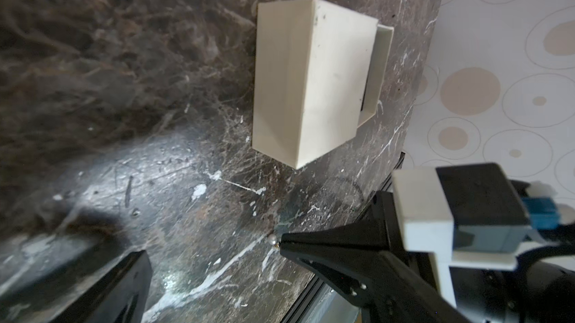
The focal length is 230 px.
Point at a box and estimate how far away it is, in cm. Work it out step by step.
Position in the image: (322, 48)
Opposite edges: (319, 156), (326, 1)
Size in pixels = √((326 - 319)² + (156 - 1)²) = 155 px
Physical size ≈ 7.7 cm
Distance = focal length × physical size / size in pixels = 230 × 7.7 / 155 = 11.4 cm
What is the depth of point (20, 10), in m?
0.06
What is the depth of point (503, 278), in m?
0.16
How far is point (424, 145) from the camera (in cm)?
63.4
